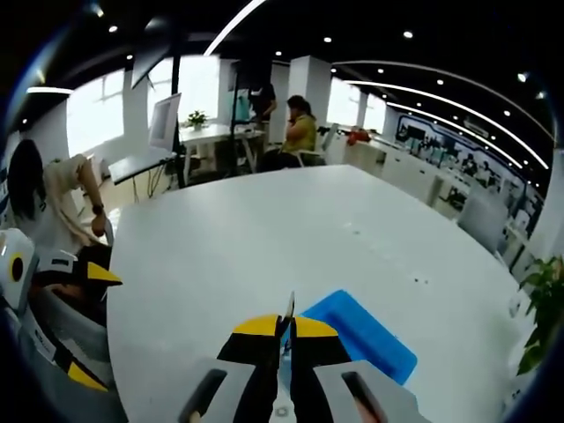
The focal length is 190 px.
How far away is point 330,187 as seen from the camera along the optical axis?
706 millimetres

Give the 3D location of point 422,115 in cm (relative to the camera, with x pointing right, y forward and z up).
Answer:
(435.6, 390.0, 344.2)

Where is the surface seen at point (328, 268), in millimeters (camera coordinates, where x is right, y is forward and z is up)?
(87, 357, -86)

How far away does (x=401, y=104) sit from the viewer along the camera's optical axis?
4320 mm

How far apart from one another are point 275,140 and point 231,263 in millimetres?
4795

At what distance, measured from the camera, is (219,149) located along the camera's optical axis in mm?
2443

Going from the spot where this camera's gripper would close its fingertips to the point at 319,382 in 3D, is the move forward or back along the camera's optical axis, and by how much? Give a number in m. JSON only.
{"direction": "back", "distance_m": 0.082}

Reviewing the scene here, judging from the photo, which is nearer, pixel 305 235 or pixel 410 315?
pixel 410 315

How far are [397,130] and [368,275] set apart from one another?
6.730m

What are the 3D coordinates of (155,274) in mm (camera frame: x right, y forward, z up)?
(-249, 290, -96)

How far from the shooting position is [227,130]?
2.109 m

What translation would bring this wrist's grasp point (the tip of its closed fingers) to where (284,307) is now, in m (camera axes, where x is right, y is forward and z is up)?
(-0.004, 0.151, -0.070)

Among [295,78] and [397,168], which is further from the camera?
[295,78]

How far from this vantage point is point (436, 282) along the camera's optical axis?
1.067ft

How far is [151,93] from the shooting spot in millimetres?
2409

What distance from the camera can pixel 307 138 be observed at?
5.965ft

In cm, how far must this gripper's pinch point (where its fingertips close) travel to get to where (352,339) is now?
17.9

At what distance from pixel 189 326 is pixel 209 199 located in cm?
40.2

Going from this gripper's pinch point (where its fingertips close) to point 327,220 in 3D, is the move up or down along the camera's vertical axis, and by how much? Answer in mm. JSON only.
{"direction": "up", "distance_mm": 73}

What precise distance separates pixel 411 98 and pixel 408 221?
6.016m

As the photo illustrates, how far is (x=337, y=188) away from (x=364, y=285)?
0.467m

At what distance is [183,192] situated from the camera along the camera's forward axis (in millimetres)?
573

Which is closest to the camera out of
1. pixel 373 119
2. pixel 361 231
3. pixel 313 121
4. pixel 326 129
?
pixel 361 231

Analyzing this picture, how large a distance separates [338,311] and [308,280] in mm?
88

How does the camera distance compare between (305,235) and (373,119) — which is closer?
(305,235)

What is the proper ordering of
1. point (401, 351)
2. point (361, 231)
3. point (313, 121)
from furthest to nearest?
1. point (313, 121)
2. point (361, 231)
3. point (401, 351)

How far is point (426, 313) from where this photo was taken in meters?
0.259
